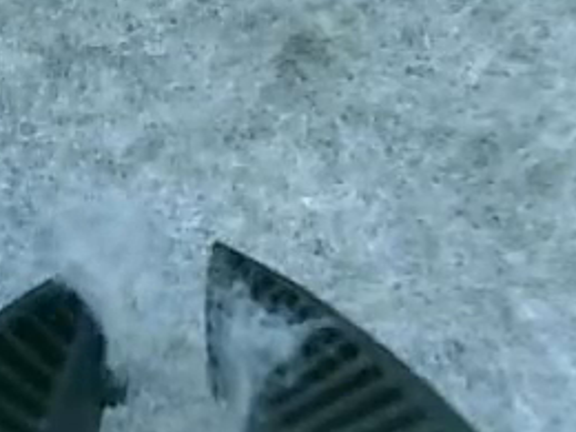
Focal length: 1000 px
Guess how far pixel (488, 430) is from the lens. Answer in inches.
5.4 inches
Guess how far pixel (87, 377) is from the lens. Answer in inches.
4.6 inches
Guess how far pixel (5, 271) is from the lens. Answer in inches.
5.2 inches
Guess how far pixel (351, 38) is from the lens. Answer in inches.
5.3 inches
